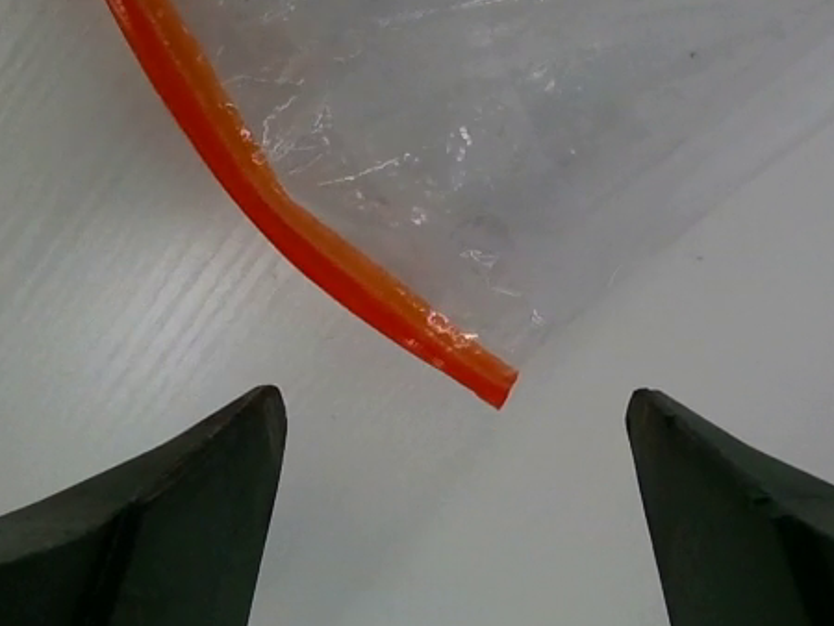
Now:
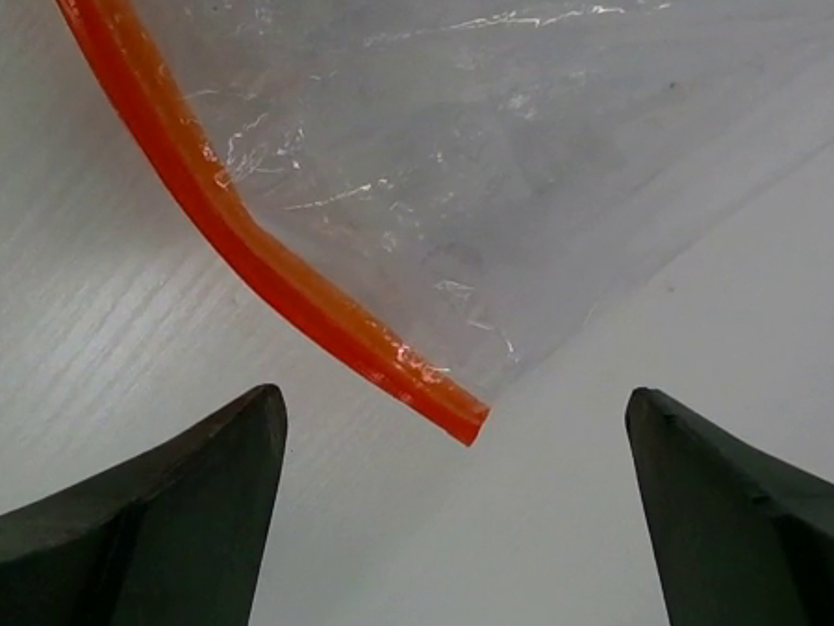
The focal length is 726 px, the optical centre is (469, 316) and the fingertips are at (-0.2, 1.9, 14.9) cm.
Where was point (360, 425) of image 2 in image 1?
[395, 391]
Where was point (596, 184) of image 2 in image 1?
[618, 154]
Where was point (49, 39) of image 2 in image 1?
[100, 36]
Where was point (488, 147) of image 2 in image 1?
[509, 121]
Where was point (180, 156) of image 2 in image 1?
[219, 138]
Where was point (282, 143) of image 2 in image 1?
[313, 123]
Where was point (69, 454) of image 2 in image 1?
[131, 421]
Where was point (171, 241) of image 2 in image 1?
[217, 216]
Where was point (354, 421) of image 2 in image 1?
[390, 388]
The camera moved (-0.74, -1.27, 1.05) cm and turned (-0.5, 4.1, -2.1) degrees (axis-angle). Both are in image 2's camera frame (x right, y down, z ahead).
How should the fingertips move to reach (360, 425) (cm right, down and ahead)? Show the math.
In image 1: (395, 391)
Lens distortion: small
With the camera's turn undone = (395, 391) rotated by (0.5, -4.1, 2.1) degrees = (340, 382)
Disparity in y = 382 - 425 = -43 px
Pixels from centre = 382 - 316 = 66 px
Depth = (focal length * move down - pixels from centre * move ahead) / disparity = (726 * (-1.27) - 66 * 1.05) / (-43) = (-922.02 - 69.3) / (-43) = -991.32 / (-43) = 23.1 cm
Right of the camera = (x - centre x) * depth / focal length = (360 - 469) * 23.1 / 726 = -3.5 cm
Down from the camera = (y - centre y) * depth / focal length = (425 - 316) * 23.1 / 726 = 3.5 cm
Offset = (right, down, depth) - fingertips = (-3.5, 3.5, 23.1) - (-0.2, 1.9, 14.9) = (-3.3, 1.6, 8.2) cm
Would closing now pinch that exact spot? no
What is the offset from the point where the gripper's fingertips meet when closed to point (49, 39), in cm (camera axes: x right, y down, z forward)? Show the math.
In image 1: (100, 36)
Lens distortion: small
With the camera's turn undone = (100, 36) rotated by (0.5, -4.1, 2.1) degrees = (42, 2)
Disparity in y = 2 - 39 = -37 px
Pixels from centre = 2 - 316 = -314 px
Depth = (focal length * move down - pixels from centre * move ahead) / disparity = (726 * (-1.27) - (-314) * 1.05) / (-37) = (-922.02 - (-329.7)) / (-37) = -592.32 / (-37) = 16.0 cm
Right of the camera: about -9.4 cm
Down from the camera: about -6.2 cm
Offset = (right, down, depth) - fingertips = (-9.4, -6.2, 16.0) - (-0.2, 1.9, 14.9) = (-9.2, -8.1, 1.1) cm
Would closing now pinch that exact spot? no
